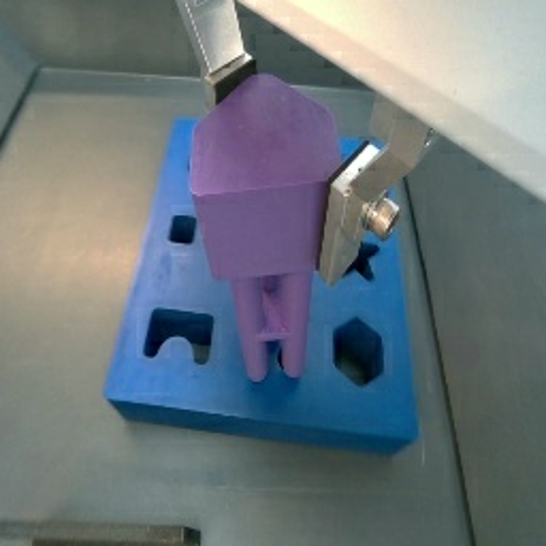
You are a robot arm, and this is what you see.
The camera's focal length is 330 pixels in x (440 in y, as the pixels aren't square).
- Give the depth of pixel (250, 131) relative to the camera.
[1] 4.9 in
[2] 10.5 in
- 1
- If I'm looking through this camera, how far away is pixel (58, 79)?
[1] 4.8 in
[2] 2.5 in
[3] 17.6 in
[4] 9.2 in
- 3
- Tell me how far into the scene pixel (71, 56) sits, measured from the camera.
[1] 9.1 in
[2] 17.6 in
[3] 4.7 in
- 2
